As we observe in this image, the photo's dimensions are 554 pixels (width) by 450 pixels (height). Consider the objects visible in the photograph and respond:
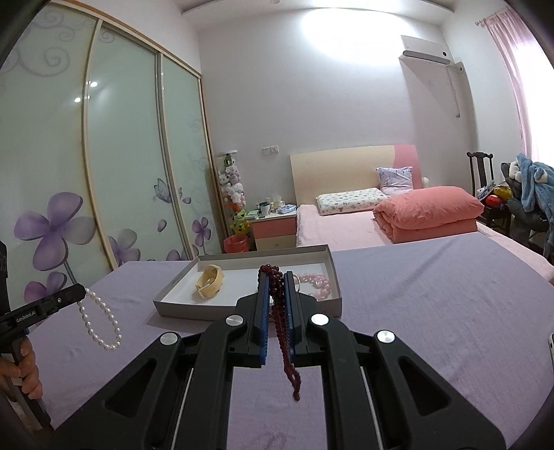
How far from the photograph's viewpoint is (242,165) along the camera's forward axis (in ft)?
7.557

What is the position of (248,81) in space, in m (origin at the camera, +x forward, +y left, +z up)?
(2.019, 0.324, 1.636)

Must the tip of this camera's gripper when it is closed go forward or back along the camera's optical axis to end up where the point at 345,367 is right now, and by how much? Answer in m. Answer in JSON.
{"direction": "back", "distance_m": 0.080}

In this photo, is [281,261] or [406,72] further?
[406,72]

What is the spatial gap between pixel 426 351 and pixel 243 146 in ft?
7.778

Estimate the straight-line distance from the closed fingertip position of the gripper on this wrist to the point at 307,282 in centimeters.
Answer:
27.2

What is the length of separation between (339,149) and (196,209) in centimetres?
155.3

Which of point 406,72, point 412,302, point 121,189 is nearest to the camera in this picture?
point 412,302

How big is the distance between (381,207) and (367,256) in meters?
1.058

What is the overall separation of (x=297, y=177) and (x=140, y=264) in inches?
73.07

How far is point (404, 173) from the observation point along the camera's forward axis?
192.9 centimetres

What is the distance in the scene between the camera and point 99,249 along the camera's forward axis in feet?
2.605

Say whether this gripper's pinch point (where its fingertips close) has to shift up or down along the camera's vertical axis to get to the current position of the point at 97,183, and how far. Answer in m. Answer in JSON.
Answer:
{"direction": "up", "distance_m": 0.257}

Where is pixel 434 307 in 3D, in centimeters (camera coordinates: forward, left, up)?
(23.7, -23.5, -12.4)

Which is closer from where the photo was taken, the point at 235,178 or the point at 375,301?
the point at 375,301

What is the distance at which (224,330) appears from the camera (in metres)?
0.069

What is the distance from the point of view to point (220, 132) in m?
2.225

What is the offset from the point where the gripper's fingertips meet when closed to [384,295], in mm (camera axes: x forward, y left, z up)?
(175, -175, -78)

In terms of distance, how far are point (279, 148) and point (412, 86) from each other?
1.851m

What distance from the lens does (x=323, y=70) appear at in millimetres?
1882

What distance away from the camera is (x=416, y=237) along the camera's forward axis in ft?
3.429

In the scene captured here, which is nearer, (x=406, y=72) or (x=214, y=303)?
(x=214, y=303)

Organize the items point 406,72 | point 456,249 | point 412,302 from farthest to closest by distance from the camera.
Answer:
point 406,72 → point 456,249 → point 412,302

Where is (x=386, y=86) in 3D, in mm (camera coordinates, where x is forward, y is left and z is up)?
(1825, -1251, 1580)

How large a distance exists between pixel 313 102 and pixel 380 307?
2.268m

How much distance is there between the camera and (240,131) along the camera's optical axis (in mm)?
2201

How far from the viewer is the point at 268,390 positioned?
18.2cm
